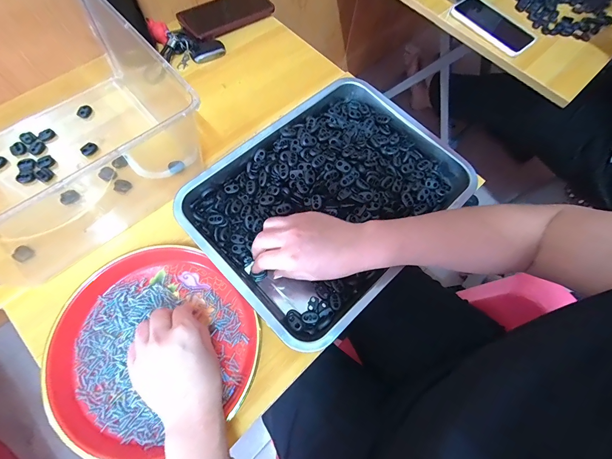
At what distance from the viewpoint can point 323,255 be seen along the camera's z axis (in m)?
0.31

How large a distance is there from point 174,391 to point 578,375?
1.035ft

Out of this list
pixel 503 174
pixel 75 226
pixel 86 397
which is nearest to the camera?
pixel 86 397

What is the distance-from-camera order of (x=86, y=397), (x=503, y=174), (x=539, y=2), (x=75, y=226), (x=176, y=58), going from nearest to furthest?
(x=86, y=397)
(x=75, y=226)
(x=176, y=58)
(x=539, y=2)
(x=503, y=174)

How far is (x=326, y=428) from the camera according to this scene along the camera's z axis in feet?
1.32

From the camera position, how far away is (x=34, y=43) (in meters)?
0.50

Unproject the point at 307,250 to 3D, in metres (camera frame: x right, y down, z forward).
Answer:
(0.002, 0.021, 0.308)

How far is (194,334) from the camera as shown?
0.967 ft

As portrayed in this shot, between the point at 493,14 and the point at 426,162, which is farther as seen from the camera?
the point at 493,14

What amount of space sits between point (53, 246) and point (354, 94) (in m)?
0.50

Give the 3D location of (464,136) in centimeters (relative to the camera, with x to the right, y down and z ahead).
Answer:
(68.2, -40.0, 131.1)

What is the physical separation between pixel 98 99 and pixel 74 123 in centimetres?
6.0

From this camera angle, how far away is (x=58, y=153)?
0.47 m

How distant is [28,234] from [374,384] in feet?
1.70

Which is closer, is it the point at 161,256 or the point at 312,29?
the point at 161,256

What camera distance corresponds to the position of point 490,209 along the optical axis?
0.34 m

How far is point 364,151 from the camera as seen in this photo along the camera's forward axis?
1.424 ft

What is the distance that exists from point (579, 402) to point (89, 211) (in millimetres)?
555

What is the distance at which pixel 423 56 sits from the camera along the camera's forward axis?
1262mm

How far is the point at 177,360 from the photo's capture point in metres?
0.28

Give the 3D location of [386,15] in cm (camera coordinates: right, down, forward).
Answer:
(30.5, -81.3, 115.8)

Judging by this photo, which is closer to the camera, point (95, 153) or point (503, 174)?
point (95, 153)

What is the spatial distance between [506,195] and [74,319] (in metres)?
1.58
